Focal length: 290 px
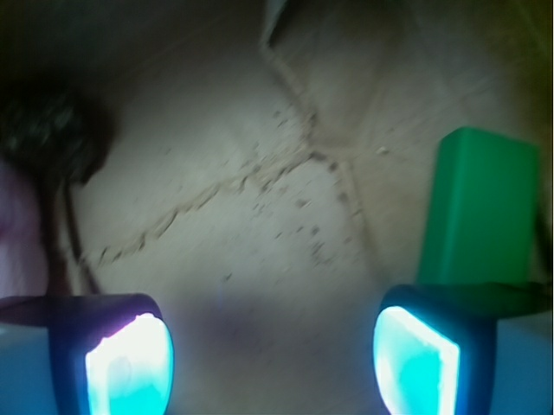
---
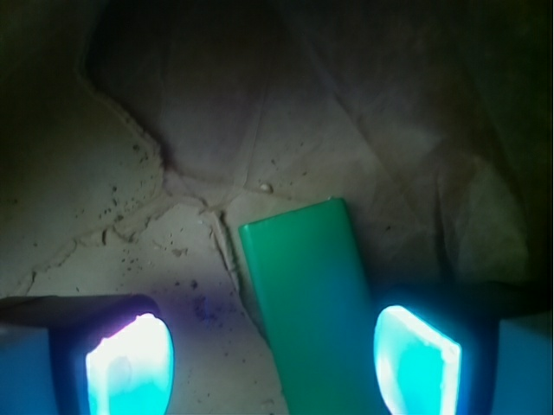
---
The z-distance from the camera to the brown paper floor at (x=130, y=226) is 9.4 centimeters.
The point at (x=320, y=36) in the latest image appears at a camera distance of 9.0 centimeters.
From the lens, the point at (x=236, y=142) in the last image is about 9.4 centimeters away.
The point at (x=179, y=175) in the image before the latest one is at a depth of 11.9 centimeters.
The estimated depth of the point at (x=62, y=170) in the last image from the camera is 9.5 centimeters.
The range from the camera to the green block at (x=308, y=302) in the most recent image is 8.3 centimeters.
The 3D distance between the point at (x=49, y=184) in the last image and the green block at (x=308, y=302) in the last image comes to 9.4 centimeters.
